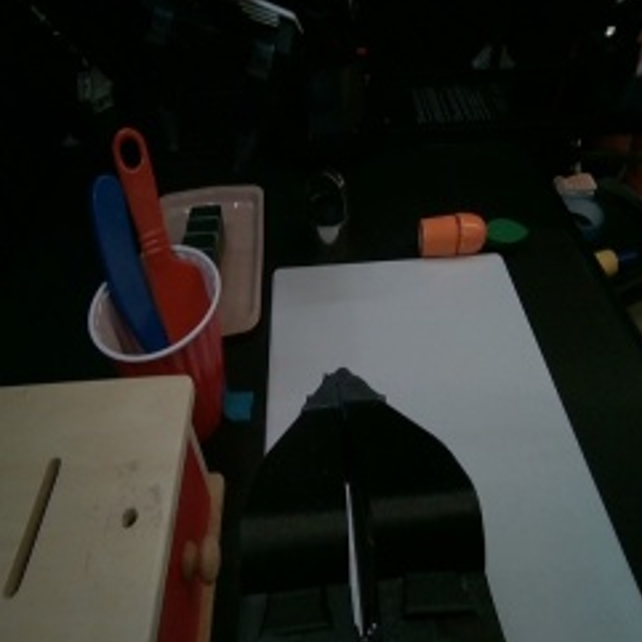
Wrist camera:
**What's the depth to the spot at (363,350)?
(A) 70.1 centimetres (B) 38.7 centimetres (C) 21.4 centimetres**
(B) 38.7 centimetres

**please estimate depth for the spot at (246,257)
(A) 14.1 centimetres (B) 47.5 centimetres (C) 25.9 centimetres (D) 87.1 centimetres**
(B) 47.5 centimetres

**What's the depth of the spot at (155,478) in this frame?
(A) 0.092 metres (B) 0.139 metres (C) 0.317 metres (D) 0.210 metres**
(D) 0.210 metres

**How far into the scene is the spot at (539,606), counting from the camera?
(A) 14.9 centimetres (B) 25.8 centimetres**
(B) 25.8 centimetres

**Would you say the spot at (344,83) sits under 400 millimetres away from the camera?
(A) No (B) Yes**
(A) No

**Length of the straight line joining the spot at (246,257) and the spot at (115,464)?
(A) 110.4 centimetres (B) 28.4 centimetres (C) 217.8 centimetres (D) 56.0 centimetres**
(B) 28.4 centimetres

